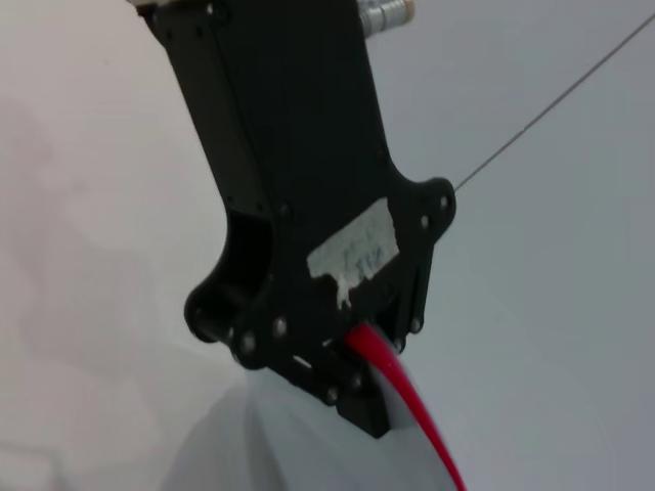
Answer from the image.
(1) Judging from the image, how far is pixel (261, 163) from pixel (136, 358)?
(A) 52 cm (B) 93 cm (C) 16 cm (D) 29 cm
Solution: (C)
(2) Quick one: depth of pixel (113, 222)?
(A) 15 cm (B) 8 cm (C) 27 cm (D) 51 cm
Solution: (C)
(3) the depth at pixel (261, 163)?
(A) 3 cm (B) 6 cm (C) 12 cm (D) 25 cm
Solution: (C)
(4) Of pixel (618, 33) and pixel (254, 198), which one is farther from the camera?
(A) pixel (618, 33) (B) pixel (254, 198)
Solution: (A)
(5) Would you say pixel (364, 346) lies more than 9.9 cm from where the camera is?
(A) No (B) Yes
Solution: (B)
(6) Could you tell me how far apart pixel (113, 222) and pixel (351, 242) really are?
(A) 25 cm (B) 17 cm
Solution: (B)
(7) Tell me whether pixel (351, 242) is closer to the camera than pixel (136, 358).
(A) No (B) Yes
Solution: (B)
